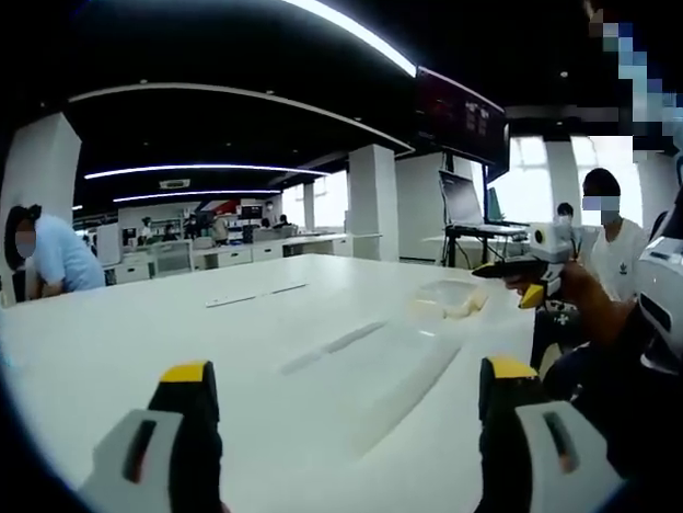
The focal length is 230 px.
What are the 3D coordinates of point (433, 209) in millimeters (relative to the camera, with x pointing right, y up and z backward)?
(2024, 1022, -4710)

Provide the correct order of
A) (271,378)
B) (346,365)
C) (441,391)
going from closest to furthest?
1. (441,391)
2. (271,378)
3. (346,365)

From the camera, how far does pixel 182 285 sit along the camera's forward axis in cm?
67.9

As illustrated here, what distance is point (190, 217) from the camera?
16.497 feet

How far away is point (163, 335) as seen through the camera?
1.003 feet

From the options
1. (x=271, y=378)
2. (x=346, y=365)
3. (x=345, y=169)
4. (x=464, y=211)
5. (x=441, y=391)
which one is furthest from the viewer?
(x=345, y=169)

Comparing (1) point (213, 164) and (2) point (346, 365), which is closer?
(2) point (346, 365)

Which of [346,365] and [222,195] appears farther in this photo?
[222,195]

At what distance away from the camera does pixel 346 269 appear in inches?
34.43

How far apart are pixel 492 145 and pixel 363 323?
1.095m

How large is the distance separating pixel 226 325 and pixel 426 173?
524.8 centimetres

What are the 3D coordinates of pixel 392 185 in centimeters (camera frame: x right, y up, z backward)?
(108.5, 151.2, -470.4)

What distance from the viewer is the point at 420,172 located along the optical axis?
482.2 centimetres

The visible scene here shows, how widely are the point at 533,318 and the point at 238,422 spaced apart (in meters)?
0.461

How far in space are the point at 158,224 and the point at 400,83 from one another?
612.4cm

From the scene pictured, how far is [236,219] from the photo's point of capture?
560.4cm

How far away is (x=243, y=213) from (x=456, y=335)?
223.15 inches

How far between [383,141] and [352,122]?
4.871 feet

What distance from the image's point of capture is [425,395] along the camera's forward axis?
0.190 meters

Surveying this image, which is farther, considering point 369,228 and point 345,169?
point 345,169

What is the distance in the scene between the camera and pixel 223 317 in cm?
41.5

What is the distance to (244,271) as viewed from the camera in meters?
0.910

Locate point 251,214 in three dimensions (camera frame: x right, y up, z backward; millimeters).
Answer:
(-2235, 1040, -5347)
